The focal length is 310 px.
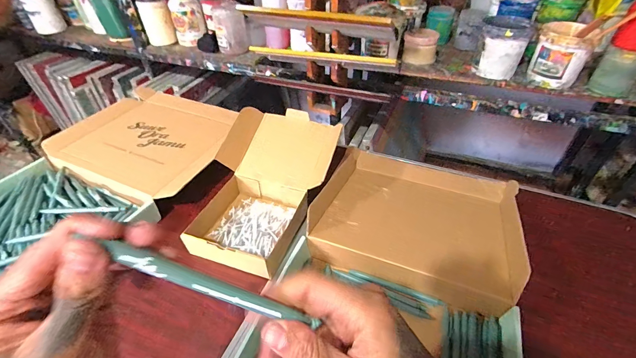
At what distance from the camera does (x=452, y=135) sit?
151.4 centimetres

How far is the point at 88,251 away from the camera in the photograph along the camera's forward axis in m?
0.159

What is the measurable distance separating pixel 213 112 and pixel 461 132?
119.5 centimetres

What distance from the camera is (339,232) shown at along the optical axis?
0.508 meters

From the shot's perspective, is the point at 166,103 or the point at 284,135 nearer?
the point at 284,135

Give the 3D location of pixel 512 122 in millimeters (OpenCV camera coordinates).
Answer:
(910, -263, 1450)

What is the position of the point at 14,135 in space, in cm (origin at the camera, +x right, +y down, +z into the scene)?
(-152.7, -22.0, 159.4)

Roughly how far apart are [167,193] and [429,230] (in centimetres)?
46.5

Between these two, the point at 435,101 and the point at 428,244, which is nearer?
the point at 428,244

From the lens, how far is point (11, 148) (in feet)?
5.346

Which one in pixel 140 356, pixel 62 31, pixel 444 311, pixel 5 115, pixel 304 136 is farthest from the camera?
pixel 5 115

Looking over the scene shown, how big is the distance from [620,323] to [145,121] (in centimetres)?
97.8

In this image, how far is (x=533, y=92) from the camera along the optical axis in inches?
29.52

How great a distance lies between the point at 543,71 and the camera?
0.752 m

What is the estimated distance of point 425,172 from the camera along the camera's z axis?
2.172 feet

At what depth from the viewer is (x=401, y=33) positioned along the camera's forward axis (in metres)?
0.870

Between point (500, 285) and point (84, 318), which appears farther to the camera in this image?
point (500, 285)

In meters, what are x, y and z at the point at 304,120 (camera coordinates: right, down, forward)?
(-0.027, -0.119, 0.639)

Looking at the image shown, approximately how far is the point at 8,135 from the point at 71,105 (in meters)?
0.729

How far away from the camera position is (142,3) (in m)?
0.983

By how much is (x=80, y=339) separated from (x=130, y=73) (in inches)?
48.12

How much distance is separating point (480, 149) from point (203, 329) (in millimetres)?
1483

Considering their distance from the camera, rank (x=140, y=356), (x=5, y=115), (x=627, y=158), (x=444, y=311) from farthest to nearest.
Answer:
(x=5, y=115) > (x=627, y=158) > (x=444, y=311) > (x=140, y=356)
